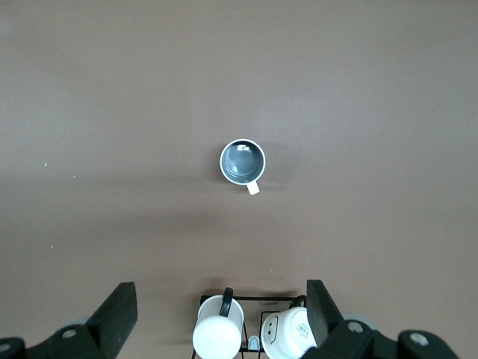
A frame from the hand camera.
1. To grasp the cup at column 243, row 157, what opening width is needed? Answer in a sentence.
In reality, the cup at column 243, row 157 is 9.3 centimetres wide.
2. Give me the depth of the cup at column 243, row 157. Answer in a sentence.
Relative to the camera, the cup at column 243, row 157 sits at a depth of 61.2 centimetres.
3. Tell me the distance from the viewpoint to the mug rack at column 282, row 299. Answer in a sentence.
The camera sees the mug rack at column 282, row 299 at a depth of 65.4 centimetres.
